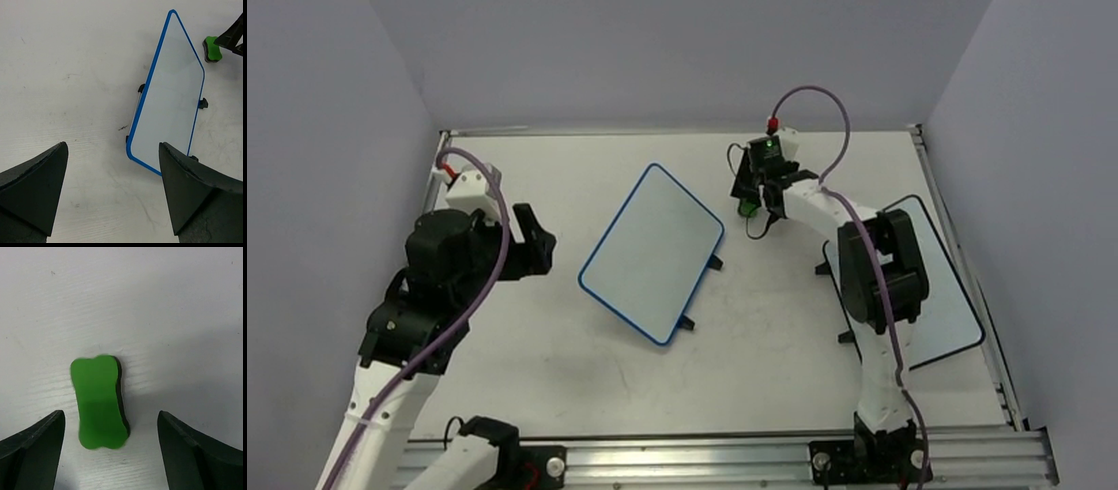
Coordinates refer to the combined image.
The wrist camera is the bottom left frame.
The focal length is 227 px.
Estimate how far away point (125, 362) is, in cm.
19.1
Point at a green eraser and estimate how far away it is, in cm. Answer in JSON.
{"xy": [99, 401], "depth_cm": 17.6}
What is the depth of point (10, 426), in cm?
21.4
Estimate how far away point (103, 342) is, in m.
0.194
